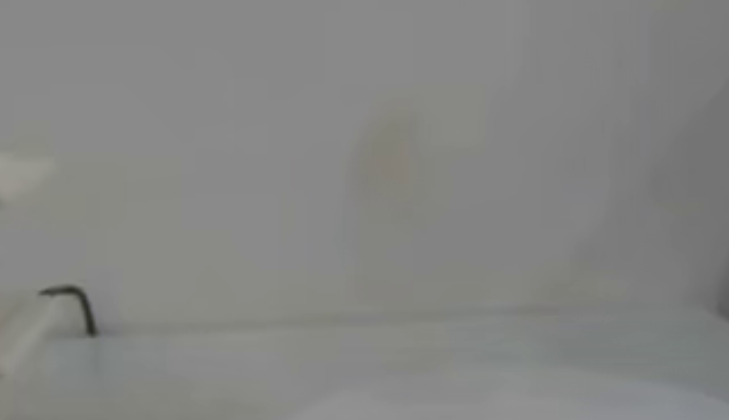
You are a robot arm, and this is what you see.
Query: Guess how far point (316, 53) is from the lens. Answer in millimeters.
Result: Approximately 610 mm.
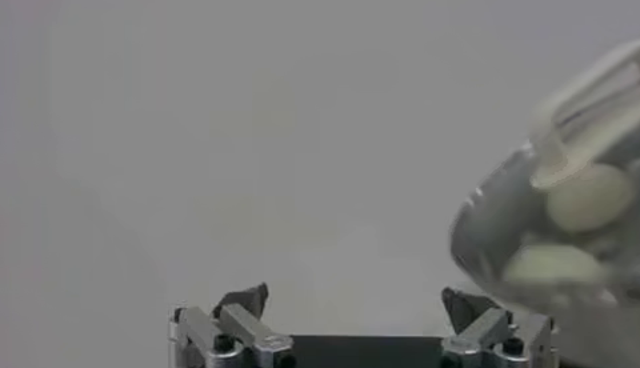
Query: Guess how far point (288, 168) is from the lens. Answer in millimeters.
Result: Approximately 515 mm.
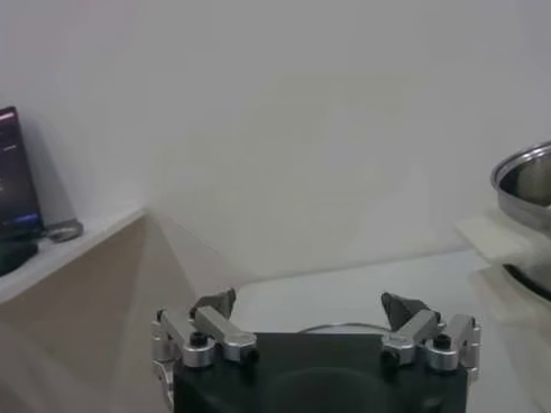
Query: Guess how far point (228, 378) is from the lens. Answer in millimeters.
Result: Approximately 138 mm.
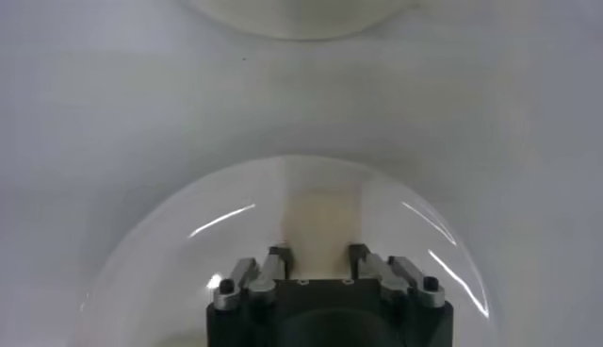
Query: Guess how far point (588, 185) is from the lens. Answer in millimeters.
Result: Approximately 273 mm.
